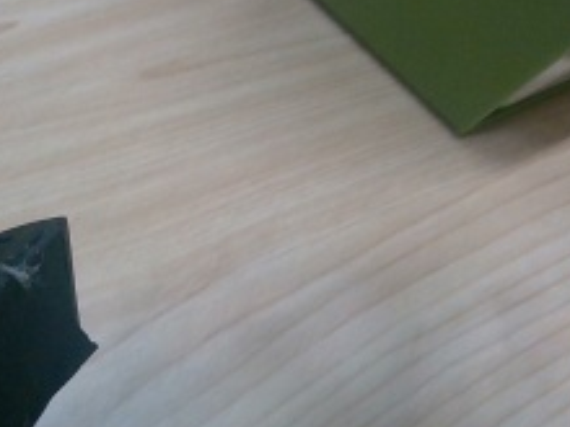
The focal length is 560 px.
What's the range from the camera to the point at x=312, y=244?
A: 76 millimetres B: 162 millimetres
B
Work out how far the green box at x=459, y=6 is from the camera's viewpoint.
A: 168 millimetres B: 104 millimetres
A
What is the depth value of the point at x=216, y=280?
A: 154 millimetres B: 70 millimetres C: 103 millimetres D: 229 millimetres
A
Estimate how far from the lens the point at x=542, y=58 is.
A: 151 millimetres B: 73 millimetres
A
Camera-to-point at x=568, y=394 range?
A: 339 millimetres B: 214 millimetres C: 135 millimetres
C
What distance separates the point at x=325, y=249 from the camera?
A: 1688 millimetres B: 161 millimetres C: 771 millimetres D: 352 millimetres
B
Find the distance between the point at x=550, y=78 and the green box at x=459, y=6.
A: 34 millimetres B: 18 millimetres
A
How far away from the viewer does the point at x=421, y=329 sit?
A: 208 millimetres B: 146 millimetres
B
